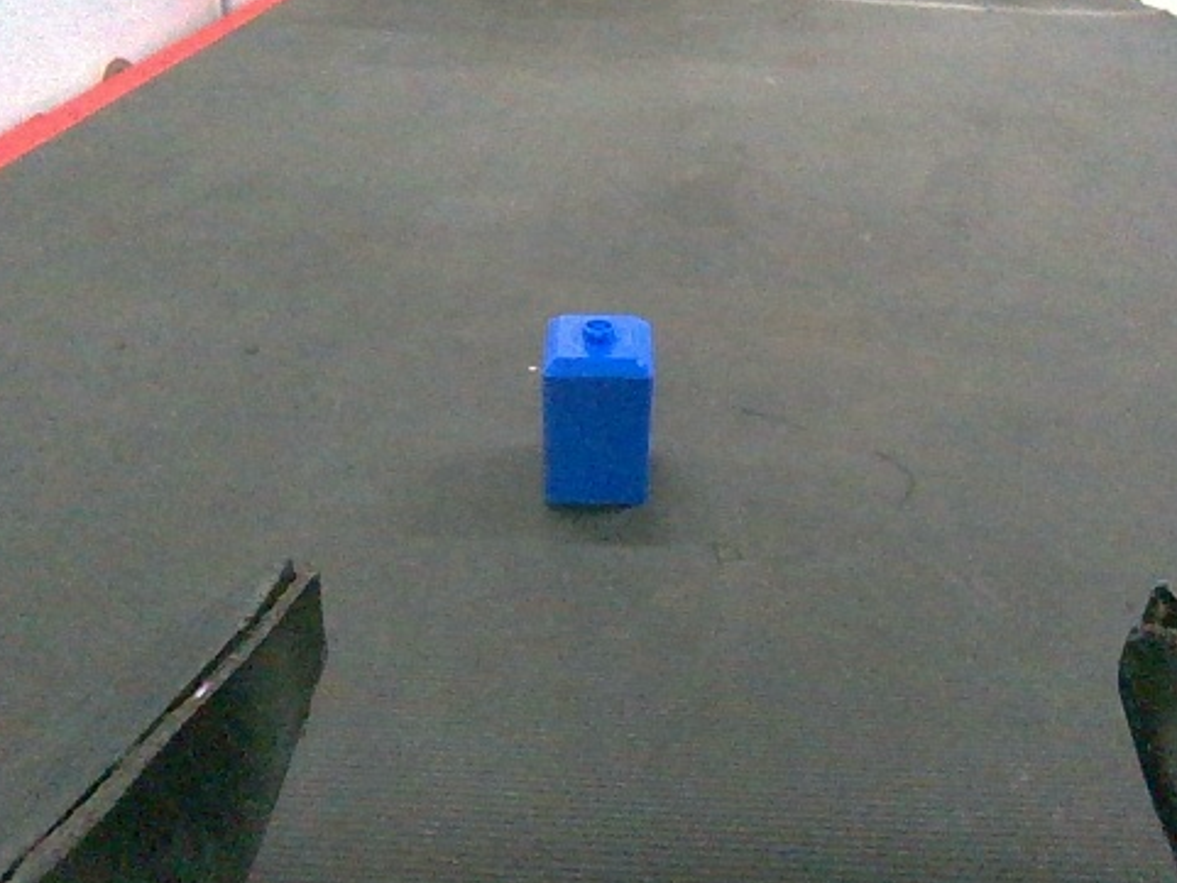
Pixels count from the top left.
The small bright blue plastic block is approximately 4cm in width.
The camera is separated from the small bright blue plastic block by 40cm.
